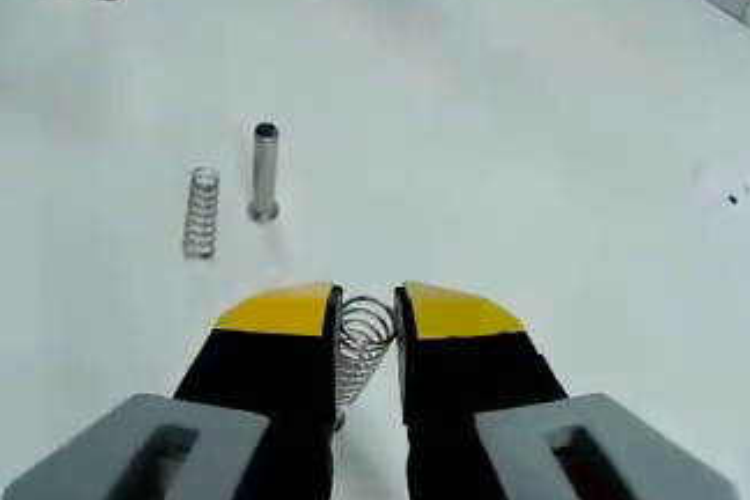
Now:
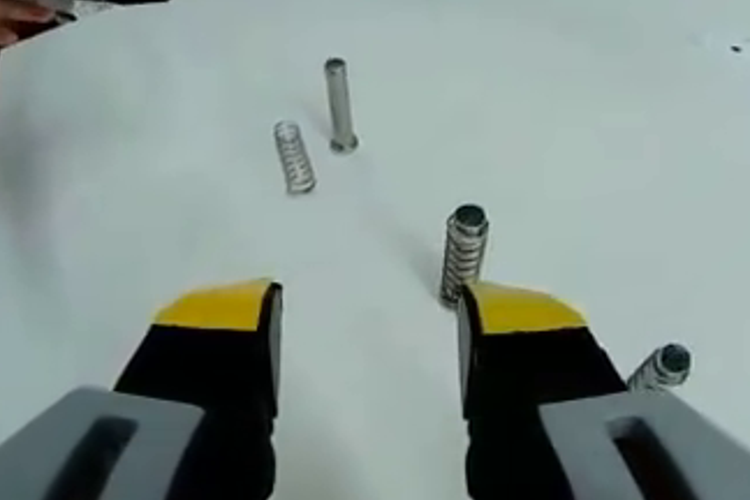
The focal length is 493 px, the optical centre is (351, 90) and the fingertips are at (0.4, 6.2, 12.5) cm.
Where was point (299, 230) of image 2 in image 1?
[191, 297]
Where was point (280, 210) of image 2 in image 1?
[173, 271]
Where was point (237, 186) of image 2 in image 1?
[135, 230]
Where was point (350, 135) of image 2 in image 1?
[271, 203]
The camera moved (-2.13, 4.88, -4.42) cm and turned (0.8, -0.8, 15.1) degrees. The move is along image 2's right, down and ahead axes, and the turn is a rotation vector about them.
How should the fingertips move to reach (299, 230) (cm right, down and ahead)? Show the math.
In image 1: (191, 297)
Lens distortion: too large to triangulate
Depth ≈ 25.2 cm
Right of the camera ≈ -2.8 cm
Down from the camera ≈ 7.4 cm
From the fingertips = (right, down, depth) − fingertips = (-2.8, 7.4, 25.2) − (0.4, 6.2, 12.5) = (-3.2, 1.2, 12.7) cm
Would the fingertips close on that exact spot? no
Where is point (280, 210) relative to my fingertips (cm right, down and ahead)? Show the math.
In image 1: (173, 271)
Lens distortion: too large to triangulate
Depth ≈ 26.5 cm
Right of the camera ≈ -3.9 cm
Down from the camera ≈ 6.7 cm
From the fingertips = (right, down, depth) − fingertips = (-3.9, 6.7, 26.5) − (0.4, 6.2, 12.5) = (-4.3, 0.5, 14.0) cm
Would the fingertips close on that exact spot? no
